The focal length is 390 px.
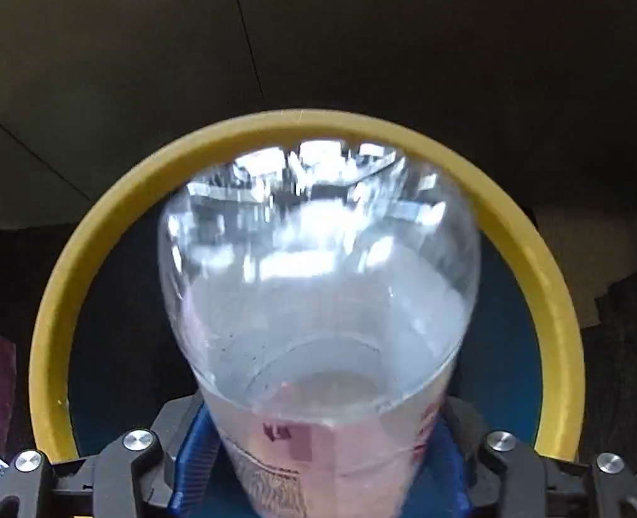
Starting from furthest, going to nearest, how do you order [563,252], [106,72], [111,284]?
[563,252], [106,72], [111,284]

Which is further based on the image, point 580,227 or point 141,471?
point 580,227

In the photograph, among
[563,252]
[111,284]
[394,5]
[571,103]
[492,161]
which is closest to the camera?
[111,284]

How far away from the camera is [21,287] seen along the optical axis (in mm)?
776

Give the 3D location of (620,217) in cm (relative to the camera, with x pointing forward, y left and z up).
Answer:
(77.7, -78.4, 11.4)

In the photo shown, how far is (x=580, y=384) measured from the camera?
4.54 inches

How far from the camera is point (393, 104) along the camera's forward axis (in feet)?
1.480

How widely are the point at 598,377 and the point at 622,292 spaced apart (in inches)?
8.73

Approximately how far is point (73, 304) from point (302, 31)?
1.070 ft

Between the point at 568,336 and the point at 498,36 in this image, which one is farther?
the point at 498,36

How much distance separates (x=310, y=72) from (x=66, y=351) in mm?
372

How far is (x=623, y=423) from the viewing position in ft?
2.125

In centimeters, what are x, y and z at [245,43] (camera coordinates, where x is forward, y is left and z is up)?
(35.0, 7.5, 22.1)

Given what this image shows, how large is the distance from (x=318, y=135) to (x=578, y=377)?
0.139 m

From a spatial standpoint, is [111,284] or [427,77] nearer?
[111,284]

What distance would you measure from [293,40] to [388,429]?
38.0cm

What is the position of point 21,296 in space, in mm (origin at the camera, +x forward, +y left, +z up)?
(770, 754, -88)

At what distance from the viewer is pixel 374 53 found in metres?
0.366

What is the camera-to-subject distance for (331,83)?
1.367ft

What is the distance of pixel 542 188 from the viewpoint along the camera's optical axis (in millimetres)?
664

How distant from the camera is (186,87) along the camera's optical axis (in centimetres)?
40.9

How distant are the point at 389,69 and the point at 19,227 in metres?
0.956

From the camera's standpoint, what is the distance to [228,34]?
33.6cm
